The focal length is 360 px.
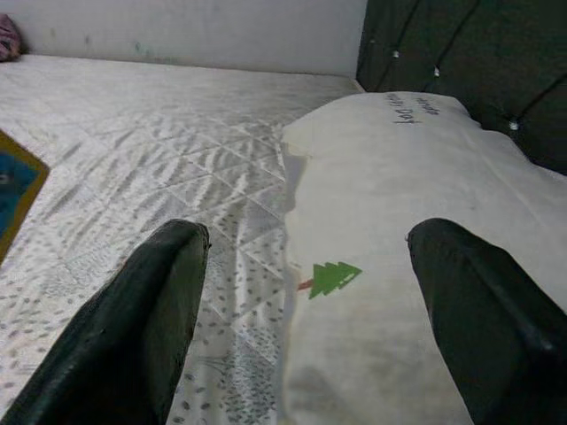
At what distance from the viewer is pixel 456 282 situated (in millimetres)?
80

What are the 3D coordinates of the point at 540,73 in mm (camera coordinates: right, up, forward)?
(325, 171, 456)

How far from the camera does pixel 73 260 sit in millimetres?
453

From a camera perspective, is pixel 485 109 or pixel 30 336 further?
pixel 485 109

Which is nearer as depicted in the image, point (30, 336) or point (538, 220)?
point (538, 220)

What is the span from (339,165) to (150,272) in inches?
14.87

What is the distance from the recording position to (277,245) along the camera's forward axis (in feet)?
1.70

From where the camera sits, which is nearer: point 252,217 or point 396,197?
point 396,197

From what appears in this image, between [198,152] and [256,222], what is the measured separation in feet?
0.88

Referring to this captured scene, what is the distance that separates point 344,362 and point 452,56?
0.63 m

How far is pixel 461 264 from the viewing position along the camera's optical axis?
0.08m

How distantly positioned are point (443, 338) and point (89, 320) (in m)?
0.08

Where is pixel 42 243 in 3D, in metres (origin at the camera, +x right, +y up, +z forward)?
(-0.319, -0.047, 0.475)

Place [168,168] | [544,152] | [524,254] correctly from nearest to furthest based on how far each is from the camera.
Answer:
[524,254]
[544,152]
[168,168]

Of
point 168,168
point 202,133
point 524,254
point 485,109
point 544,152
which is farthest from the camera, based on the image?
point 202,133

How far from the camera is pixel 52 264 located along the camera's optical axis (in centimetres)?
44.5

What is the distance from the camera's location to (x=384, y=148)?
418 millimetres

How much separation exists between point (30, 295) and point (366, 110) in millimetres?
487

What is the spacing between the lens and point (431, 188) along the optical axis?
1.114ft

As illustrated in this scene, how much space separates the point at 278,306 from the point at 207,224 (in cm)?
18.5

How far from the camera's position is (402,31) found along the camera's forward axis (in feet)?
2.99

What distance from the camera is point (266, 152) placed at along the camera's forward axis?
2.519 feet

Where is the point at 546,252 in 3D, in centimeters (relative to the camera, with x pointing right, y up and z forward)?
(19.5, -3.3, 26.8)
